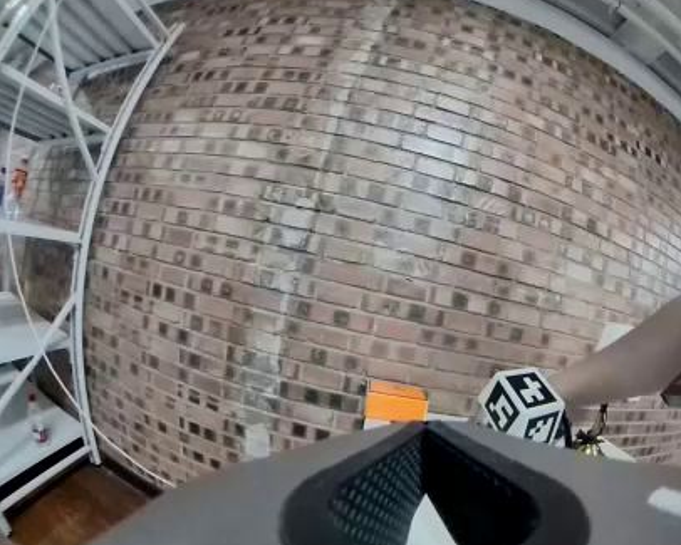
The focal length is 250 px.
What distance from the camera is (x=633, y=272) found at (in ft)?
1.743

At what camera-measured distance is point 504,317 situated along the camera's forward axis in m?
0.618

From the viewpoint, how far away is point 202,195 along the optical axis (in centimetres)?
81.1

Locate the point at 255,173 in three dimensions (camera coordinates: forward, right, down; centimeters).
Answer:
(78.4, -26.7, -30.1)

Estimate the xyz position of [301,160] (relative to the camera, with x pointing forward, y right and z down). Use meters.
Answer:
(0.763, -0.128, -0.336)

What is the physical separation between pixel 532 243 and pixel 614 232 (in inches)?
15.36

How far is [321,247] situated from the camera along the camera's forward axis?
727 mm

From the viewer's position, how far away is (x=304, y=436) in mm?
694

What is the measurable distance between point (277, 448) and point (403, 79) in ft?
4.108

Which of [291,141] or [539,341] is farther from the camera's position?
[291,141]

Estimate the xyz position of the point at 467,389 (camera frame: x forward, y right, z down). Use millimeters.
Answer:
(619, 353, 344)

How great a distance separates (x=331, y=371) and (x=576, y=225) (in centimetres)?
91.5

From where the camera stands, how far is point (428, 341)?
65.2 centimetres

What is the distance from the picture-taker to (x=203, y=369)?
763 millimetres

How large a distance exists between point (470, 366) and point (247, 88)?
3.893 ft

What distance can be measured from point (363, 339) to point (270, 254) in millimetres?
357

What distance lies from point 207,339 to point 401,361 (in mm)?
592

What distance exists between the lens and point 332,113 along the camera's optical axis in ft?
2.502

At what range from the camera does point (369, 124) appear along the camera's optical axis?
0.737m
